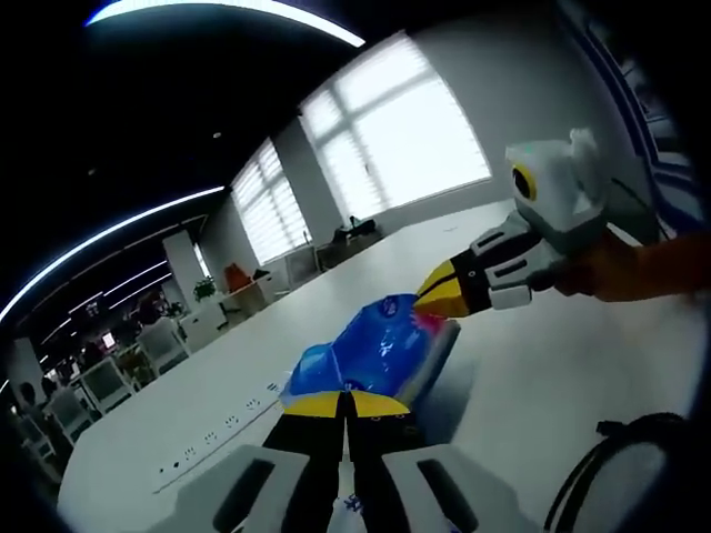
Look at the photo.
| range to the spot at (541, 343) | 0.183 m |
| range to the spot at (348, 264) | 1.180 m |
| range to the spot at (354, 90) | 1.968 m |
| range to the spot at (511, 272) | 0.157 m |
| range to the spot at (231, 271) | 3.196 m |
